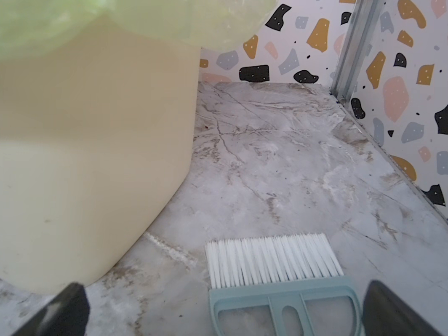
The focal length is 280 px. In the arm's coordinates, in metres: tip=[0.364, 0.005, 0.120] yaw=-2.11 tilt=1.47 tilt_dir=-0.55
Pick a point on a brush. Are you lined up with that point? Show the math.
Brush: pixel (283, 292)
Going straight down, the gripper lands: below the image
Offset right in the image ~ 0.054 m
Offset up in the image ~ 0.066 m
Image right, in the arm's axes = (cos(yaw), sin(yaw)) = (cos(-2.11), sin(-2.11)) = (-0.513, -0.858)
Image up, in the arm's axes = (-sin(yaw), cos(yaw)) = (0.858, -0.513)
Move = offset right * image right + offset up * image up = 0.054 * (-0.513, -0.858) + 0.066 * (0.858, -0.513) = (0.029, -0.080) m
Target = tip + move = (0.364, 0.005) + (0.029, -0.080) = (0.393, -0.075) m
Length of the move = sqrt(0.029**2 + (-0.080)**2) = 0.085 m
Lined up (within 0.02 m)? 0.085 >= 0.02, so no
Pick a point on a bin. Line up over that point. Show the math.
Bin: pixel (24, 146)
Going straight down, the gripper lands: below the image
Offset right in the image ~ -0.083 m
Offset up in the image ~ 0.045 m
Image right, in the arm's axes = (cos(yaw), sin(yaw)) = (cos(-2.11), sin(-2.11)) = (-0.513, -0.858)
Image up, in the arm's axes = (-sin(yaw), cos(yaw)) = (0.858, -0.513)
Move = offset right * image right + offset up * image up = -0.083 * (-0.513, -0.858) + 0.045 * (0.858, -0.513) = (0.081, 0.048) m
Target = tip + move = (0.364, 0.005) + (0.081, 0.048) = (0.445, 0.053) m
Length of the move = sqrt(0.081**2 + 0.048**2) = 0.094 m
Lined up before the move (within 0.02 m)? 0.094 >= 0.02, so no
